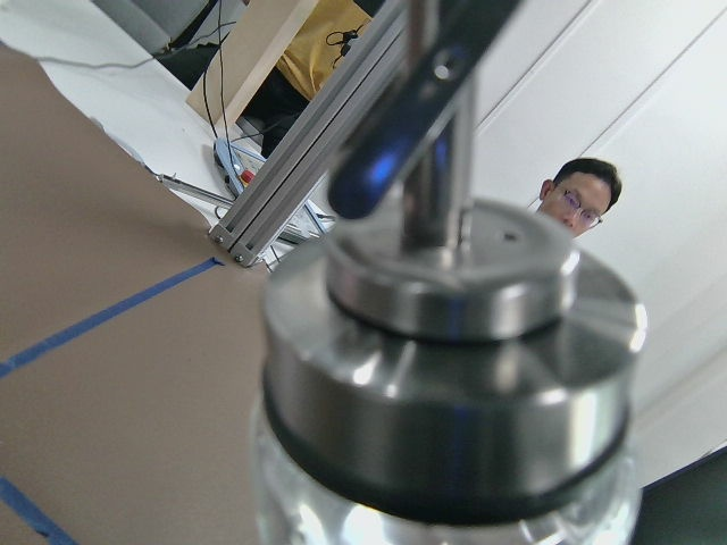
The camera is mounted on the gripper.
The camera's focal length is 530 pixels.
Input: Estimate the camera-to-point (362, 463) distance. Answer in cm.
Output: around 13.7 cm
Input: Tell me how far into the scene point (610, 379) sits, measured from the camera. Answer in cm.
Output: around 14.7 cm
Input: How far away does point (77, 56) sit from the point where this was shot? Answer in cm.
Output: around 99.5 cm
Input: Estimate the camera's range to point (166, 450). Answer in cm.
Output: around 38.4 cm
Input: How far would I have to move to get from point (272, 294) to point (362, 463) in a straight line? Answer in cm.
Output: around 6.0 cm
